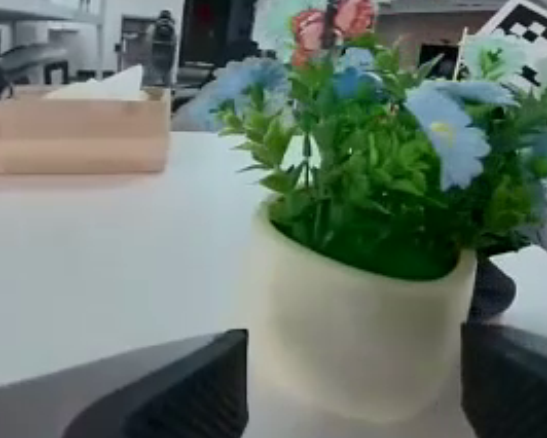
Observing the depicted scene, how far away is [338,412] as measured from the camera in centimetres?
13.5

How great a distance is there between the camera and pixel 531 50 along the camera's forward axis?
4.84 inches

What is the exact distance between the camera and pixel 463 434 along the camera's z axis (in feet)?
0.378

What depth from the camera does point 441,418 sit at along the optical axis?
12.6cm

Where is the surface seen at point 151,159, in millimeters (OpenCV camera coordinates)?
(-141, -65, 356)

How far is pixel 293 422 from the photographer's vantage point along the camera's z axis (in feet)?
0.433

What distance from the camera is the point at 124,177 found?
1.130 feet

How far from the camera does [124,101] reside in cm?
32.0

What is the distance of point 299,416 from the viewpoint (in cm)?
13.5

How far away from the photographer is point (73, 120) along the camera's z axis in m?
0.317
